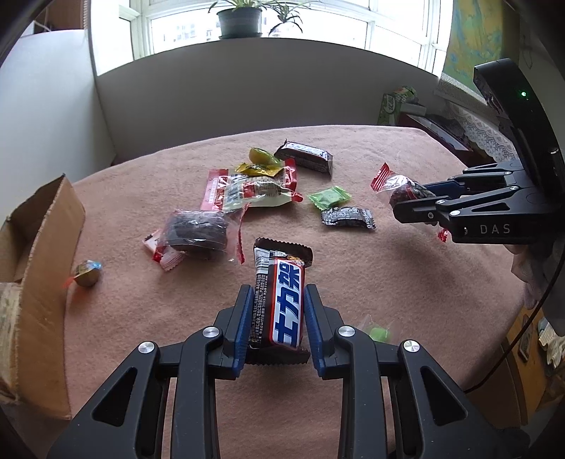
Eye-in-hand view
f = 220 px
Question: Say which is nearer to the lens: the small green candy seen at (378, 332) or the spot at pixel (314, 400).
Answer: The spot at pixel (314, 400)

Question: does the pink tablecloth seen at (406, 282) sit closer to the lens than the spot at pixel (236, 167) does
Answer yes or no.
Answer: Yes

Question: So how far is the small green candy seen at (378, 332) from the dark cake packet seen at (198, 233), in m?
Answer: Approx. 0.140 metres

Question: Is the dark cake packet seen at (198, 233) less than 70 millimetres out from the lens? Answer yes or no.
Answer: No

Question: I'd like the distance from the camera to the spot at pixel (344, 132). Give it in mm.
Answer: Approx. 337 millimetres

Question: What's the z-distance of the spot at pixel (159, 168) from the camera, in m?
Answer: Approx. 0.255 metres

